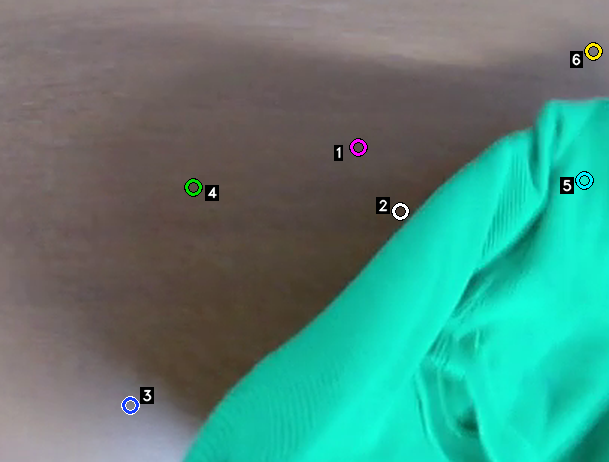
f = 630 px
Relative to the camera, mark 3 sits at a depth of 244 millimeters.
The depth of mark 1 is 262 millimeters.
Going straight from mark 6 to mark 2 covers 141 millimeters.
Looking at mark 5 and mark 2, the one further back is mark 2.
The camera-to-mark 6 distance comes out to 287 millimeters.
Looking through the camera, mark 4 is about 250 millimeters away.
